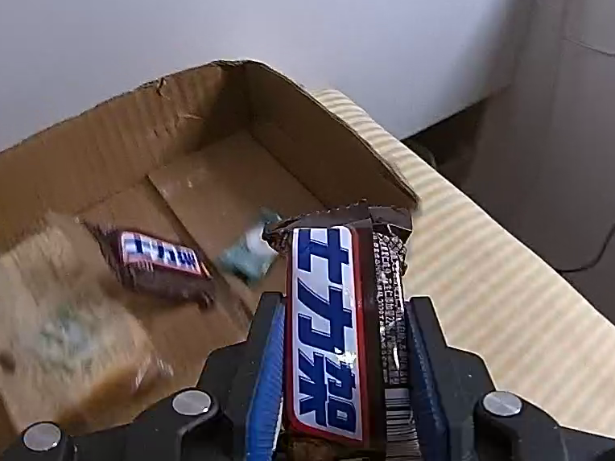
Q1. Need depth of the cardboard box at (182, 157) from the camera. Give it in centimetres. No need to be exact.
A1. About 32 cm.

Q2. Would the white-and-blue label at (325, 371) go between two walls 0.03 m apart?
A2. Yes.

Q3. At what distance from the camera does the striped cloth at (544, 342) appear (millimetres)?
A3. 241 mm.

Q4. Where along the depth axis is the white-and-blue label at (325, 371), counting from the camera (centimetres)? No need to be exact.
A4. 10 cm.

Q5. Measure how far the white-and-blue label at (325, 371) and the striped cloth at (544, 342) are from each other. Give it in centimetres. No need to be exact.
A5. It's about 19 cm.

